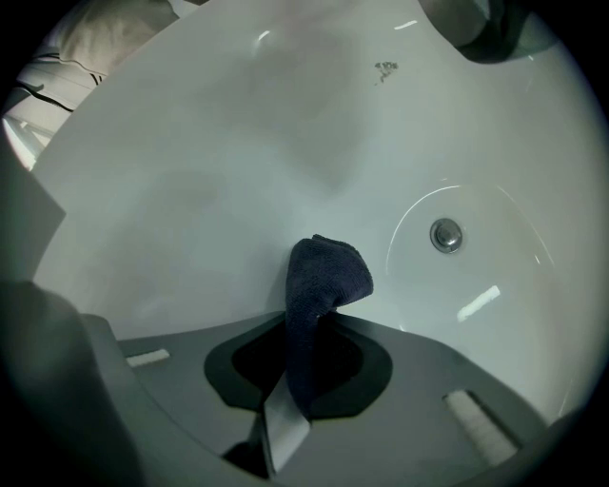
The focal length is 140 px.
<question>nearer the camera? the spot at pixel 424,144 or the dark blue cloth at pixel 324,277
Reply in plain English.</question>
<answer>the dark blue cloth at pixel 324,277</answer>
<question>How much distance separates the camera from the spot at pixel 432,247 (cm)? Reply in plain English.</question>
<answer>The spot at pixel 432,247 sits about 22.8 centimetres away.</answer>
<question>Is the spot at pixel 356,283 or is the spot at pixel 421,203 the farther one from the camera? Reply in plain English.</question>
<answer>The spot at pixel 421,203, it's more distant.</answer>
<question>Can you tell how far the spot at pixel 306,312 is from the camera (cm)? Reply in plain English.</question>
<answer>About 9.1 centimetres.</answer>
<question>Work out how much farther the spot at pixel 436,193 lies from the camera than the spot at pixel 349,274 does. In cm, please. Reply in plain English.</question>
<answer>Depth difference is 10.5 centimetres.</answer>
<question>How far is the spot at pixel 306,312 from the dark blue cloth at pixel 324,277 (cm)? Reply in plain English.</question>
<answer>Just about 2.7 centimetres.</answer>
